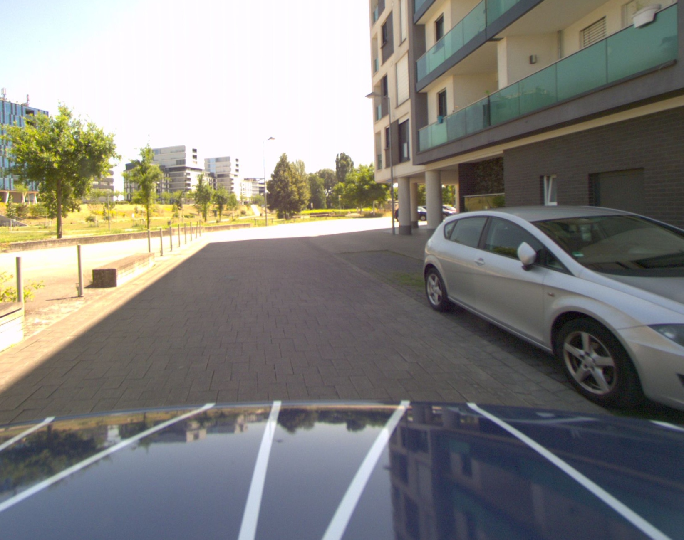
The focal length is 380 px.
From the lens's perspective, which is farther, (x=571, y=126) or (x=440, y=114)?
(x=440, y=114)

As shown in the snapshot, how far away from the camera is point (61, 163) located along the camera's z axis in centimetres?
1606

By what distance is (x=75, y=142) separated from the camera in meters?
16.7

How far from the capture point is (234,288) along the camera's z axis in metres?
7.75

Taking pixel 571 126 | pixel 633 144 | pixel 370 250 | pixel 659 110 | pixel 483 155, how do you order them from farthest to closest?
pixel 370 250 > pixel 483 155 > pixel 571 126 > pixel 633 144 > pixel 659 110

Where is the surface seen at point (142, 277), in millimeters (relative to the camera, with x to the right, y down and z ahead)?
(-5127, 218, 9064)

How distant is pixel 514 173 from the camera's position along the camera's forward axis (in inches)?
448

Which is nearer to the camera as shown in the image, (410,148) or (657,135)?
(657,135)

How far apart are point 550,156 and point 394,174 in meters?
10.6

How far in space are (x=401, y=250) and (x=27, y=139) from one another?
1979 cm

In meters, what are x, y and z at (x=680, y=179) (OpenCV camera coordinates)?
(5.65, -1.63, 7.41)

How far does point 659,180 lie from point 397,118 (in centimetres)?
1301

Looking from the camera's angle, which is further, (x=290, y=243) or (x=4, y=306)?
(x=290, y=243)

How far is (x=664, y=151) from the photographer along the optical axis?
755 cm

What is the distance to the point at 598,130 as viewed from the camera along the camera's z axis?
28.3ft

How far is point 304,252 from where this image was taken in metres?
14.3

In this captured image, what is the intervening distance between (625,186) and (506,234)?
5.79 metres

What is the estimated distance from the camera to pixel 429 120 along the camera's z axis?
15.7 metres

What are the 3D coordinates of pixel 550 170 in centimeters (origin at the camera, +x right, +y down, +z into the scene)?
(500, -252, 1012)

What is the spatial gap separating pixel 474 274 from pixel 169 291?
231 inches

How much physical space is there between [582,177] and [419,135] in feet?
25.7

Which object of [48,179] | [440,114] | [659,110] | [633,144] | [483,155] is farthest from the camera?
[48,179]

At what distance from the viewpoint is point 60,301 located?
6661mm
